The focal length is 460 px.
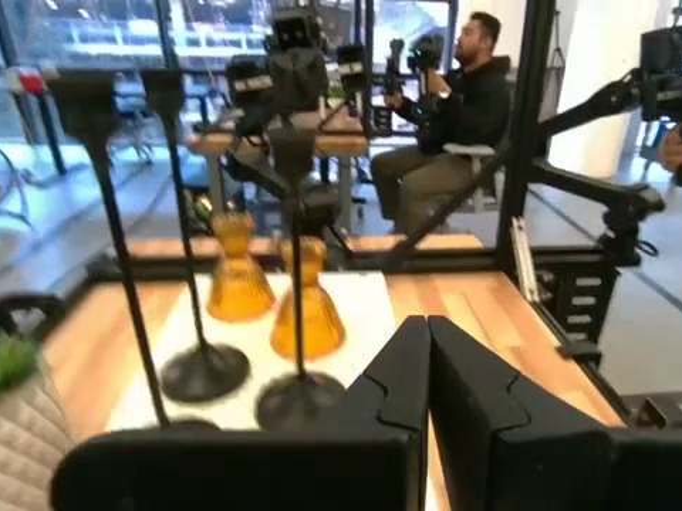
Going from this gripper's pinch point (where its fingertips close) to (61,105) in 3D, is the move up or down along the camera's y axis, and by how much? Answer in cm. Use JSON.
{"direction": "up", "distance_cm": 8.2}

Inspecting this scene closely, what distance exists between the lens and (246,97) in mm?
641

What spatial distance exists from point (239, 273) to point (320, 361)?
0.124 meters

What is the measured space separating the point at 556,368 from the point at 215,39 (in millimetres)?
3783

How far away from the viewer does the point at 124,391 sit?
61.9cm

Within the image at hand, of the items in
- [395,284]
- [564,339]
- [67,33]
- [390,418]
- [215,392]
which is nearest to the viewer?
[390,418]

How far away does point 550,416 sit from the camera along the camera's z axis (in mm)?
58

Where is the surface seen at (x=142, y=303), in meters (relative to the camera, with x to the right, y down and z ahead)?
(-0.337, 0.082, 0.823)

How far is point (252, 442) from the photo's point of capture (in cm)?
3.6

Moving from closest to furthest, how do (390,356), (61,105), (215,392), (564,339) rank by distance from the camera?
1. (390,356)
2. (61,105)
3. (215,392)
4. (564,339)

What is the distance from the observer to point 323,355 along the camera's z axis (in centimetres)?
41.4

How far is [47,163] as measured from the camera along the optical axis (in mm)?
4236

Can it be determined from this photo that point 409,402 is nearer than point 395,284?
Yes

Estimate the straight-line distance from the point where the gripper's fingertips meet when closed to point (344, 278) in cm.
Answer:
44.4

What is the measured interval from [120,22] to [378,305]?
4287 millimetres

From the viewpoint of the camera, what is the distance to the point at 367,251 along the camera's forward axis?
92.5cm

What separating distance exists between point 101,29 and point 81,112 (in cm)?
449.2

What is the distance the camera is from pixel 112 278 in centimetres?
90.1

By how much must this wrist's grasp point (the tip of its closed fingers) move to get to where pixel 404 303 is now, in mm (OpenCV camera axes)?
(93, 65, 706)

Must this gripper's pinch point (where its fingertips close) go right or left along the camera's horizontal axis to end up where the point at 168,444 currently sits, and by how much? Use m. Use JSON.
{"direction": "left", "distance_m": 0.034}

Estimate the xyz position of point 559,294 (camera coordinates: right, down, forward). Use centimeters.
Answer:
(48.9, 8.8, 98.4)

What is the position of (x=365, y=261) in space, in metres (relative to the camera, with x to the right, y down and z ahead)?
(0.051, 0.013, 0.911)

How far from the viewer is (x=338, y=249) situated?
0.889m

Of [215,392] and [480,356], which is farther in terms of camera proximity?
[215,392]

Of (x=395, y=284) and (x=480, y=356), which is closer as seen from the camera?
(x=480, y=356)

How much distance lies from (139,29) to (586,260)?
159.58 inches

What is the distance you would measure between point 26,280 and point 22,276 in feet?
0.246
